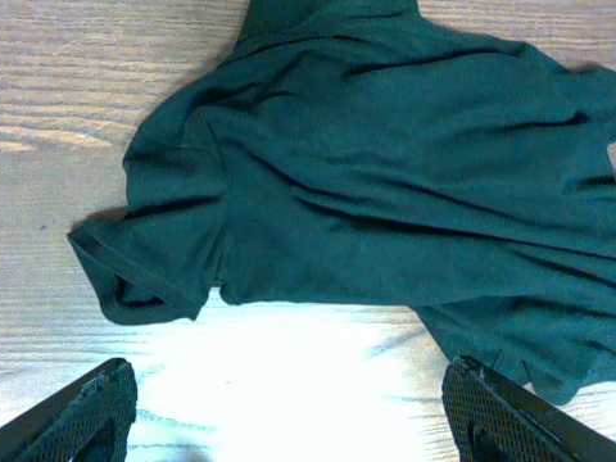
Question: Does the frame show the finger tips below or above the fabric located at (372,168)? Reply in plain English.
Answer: In the frame, the finger tips are below the fabric located at (372,168).

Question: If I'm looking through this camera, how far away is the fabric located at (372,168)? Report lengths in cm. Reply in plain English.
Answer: Approximately 36.8 centimetres.

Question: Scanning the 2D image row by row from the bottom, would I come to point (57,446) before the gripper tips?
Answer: Yes.

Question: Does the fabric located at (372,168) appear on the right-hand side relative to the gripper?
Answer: yes

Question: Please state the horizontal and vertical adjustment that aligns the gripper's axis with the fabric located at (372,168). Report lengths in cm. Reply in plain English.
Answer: It's 7.1 centimetres to the right and 4.0 centimetres down in the gripper's frame.

